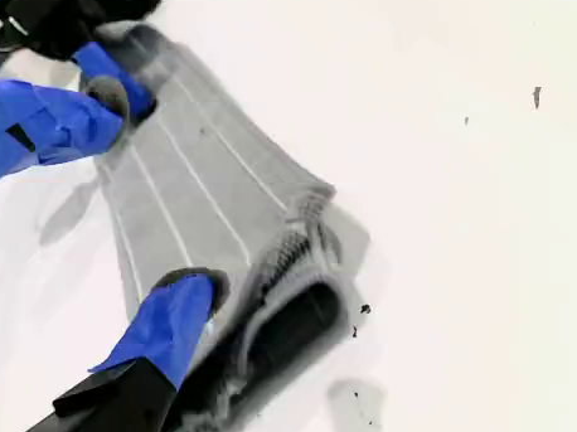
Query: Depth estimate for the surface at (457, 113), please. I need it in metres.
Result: 0.175 m
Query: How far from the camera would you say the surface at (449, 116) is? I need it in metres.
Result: 0.177 m
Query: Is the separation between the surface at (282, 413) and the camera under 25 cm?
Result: yes
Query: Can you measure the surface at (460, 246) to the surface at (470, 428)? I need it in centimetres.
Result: 4.6 cm
